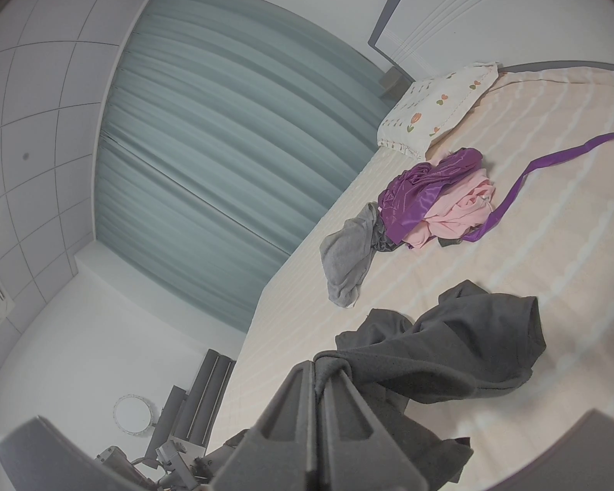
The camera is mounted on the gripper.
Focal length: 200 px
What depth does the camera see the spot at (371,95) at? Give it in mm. 1229 millimeters
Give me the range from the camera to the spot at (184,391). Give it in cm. 173.9 centimeters
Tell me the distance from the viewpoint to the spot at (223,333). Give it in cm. 260.4 centimeters
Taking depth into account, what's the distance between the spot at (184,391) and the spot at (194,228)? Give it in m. 1.886 meters
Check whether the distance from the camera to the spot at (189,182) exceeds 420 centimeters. nope
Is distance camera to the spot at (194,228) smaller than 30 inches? nope
